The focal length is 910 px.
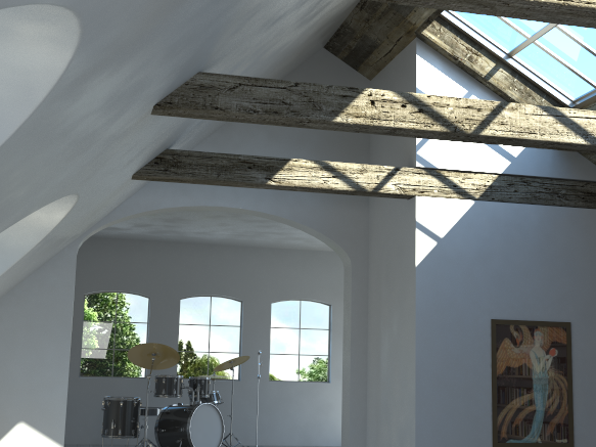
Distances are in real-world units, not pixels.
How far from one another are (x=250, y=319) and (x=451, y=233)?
21.2ft

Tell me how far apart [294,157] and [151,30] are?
508 centimetres

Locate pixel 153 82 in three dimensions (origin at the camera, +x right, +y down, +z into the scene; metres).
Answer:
(-0.74, -0.72, 4.63)

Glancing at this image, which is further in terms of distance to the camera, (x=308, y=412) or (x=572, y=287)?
(x=308, y=412)

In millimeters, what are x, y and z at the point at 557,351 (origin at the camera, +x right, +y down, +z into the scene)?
(2201, 1083, 7705)

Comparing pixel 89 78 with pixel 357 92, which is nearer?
pixel 89 78

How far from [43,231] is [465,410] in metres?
3.64

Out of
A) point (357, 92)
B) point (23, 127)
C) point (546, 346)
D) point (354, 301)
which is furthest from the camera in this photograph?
point (354, 301)

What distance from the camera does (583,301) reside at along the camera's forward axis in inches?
309

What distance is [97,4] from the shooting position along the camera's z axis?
9.66 feet

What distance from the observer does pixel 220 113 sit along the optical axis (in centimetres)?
530

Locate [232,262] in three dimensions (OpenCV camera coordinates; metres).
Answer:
(-0.99, 0.59, 13.70)

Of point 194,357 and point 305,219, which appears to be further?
point 194,357

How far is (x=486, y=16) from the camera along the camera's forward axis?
7.55 m

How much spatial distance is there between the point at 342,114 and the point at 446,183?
2.48 metres

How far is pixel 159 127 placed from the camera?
603 centimetres

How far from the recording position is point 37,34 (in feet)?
10.1

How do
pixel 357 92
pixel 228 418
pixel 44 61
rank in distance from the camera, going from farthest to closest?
pixel 228 418
pixel 357 92
pixel 44 61

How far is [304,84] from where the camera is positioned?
543 cm

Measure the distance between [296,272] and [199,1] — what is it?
10.2 m

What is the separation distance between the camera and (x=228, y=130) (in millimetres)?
8640

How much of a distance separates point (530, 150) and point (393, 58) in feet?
5.02

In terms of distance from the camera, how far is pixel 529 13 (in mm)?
3730
